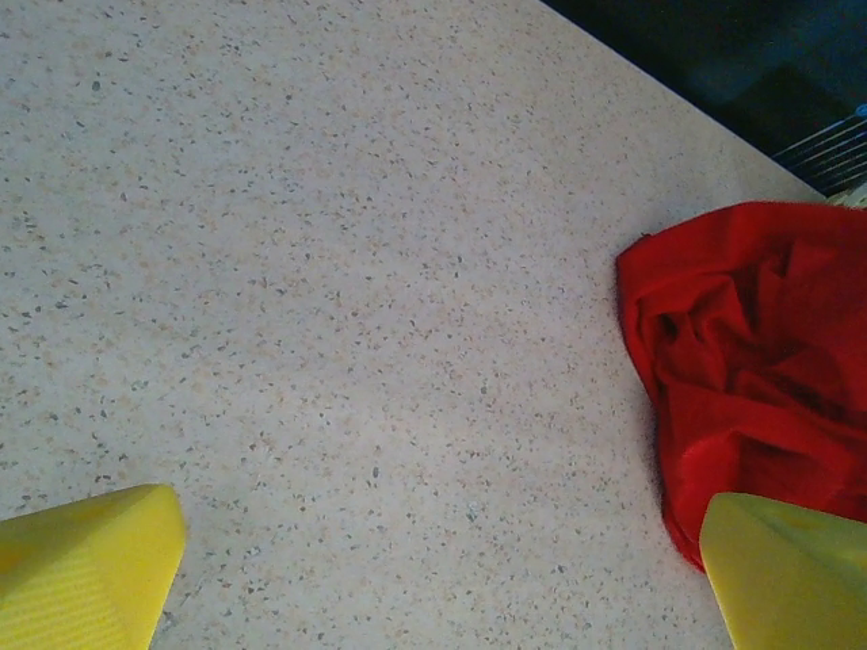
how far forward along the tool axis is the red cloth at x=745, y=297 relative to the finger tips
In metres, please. 0.299 m.
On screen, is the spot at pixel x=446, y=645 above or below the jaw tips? In the 2D image, the spot at pixel x=446, y=645 is below the jaw tips.
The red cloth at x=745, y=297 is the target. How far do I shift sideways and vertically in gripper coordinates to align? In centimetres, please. Go 23.0 cm to the right and 8.9 cm down.
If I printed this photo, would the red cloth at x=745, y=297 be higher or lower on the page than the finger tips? In the photo, the red cloth at x=745, y=297 appears higher than the finger tips.
